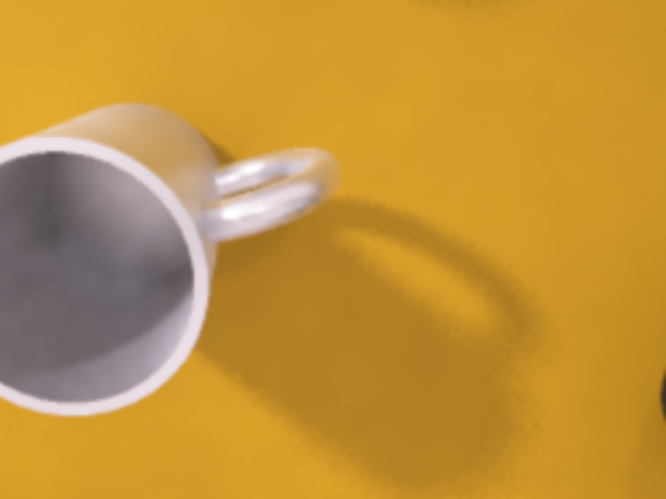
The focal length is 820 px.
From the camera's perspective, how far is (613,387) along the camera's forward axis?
32.3 centimetres

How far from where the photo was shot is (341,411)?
0.316 meters

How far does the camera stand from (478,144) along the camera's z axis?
11.68 inches

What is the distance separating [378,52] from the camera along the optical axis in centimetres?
28.6

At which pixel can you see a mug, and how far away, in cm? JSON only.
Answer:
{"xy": [95, 252], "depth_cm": 28.9}

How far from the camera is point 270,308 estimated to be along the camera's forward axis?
0.996 ft

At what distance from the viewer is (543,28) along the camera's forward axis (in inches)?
11.40

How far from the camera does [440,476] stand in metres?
0.326

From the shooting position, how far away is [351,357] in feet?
1.020
